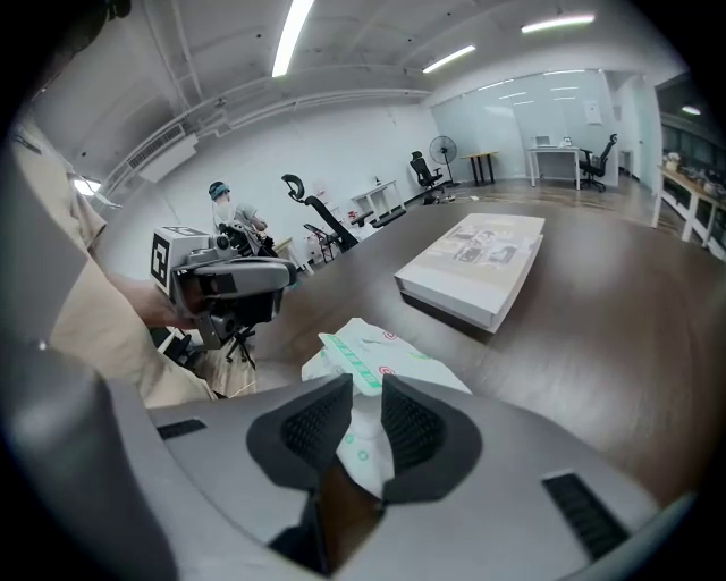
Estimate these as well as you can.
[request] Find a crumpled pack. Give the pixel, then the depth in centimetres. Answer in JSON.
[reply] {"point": [365, 361], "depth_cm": 16.1}
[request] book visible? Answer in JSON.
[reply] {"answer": true}
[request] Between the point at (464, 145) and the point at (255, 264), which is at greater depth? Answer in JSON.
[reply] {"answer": "point at (464, 145)"}
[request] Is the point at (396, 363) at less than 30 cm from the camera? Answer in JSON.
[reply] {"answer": true}
